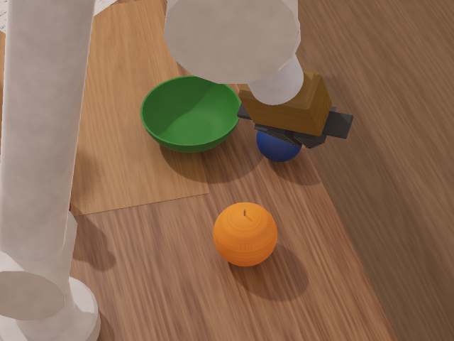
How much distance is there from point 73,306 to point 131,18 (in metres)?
0.619

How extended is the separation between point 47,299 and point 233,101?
480 mm

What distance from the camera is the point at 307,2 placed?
9.965 ft

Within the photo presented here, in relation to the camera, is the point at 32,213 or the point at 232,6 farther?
the point at 32,213

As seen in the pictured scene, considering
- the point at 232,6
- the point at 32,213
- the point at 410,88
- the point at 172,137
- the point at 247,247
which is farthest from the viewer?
the point at 410,88

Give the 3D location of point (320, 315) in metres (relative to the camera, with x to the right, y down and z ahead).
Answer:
(0.118, 0.181, 1.205)

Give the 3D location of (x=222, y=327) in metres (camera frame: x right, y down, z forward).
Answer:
(-0.006, 0.196, 1.196)

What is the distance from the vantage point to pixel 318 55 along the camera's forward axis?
2.864 m

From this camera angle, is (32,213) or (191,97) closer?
(32,213)

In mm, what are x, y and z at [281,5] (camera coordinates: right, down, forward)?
(38, -114, 664)

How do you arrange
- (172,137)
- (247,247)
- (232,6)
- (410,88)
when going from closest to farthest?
(232,6), (247,247), (172,137), (410,88)

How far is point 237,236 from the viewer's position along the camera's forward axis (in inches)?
47.51

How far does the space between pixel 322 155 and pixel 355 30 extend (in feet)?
1.766

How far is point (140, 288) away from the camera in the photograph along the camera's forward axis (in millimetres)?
1240

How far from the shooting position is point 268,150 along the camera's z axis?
1.346 meters

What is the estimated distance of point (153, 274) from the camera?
1.255 metres

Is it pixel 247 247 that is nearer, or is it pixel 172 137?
pixel 247 247

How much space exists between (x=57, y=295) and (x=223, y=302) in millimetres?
249

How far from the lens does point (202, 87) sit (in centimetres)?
144.8

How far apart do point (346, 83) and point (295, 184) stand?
1471mm

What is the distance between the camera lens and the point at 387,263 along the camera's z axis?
2.340m

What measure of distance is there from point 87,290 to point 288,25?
618 millimetres

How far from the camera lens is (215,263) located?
126.3 centimetres
